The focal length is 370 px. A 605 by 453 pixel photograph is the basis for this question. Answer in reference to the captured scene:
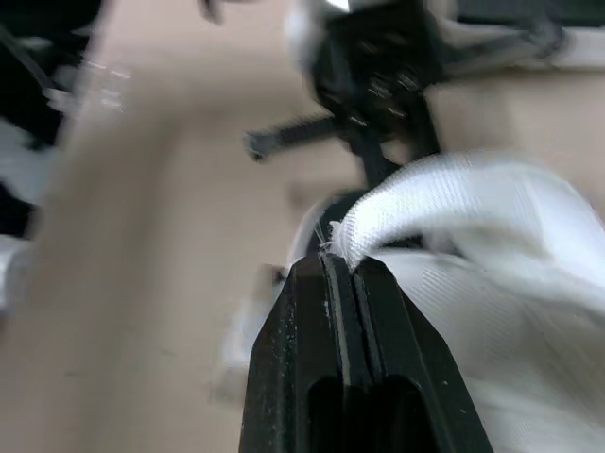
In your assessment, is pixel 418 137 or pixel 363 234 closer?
pixel 363 234

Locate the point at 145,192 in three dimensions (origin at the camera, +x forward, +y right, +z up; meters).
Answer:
(0.198, -0.083, 0.017)

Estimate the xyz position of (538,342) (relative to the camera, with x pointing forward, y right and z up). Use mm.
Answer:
(100, 64, -32)

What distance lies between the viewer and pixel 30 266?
17.6 centimetres

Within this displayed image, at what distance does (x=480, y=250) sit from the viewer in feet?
0.33

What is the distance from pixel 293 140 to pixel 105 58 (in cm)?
17.7

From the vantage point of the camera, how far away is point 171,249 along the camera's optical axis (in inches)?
7.03

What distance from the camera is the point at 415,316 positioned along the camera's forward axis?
0.07 meters

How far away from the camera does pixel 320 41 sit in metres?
0.13

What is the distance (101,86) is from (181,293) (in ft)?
0.55

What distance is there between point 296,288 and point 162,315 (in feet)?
0.36

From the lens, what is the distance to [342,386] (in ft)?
0.19

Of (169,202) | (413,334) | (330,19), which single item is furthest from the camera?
(169,202)

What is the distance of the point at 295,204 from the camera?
0.618 feet

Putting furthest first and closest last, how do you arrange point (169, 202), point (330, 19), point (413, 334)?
point (169, 202)
point (330, 19)
point (413, 334)

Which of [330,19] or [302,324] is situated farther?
[330,19]

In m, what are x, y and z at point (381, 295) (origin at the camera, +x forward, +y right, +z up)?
(0.070, 0.015, -0.013)

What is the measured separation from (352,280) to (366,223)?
0.01 meters

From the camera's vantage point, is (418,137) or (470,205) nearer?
(470,205)

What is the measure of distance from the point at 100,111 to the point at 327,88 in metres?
0.16

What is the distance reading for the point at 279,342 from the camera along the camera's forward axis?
0.211 feet

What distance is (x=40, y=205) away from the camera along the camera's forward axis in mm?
196

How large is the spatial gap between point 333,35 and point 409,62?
0.102 ft
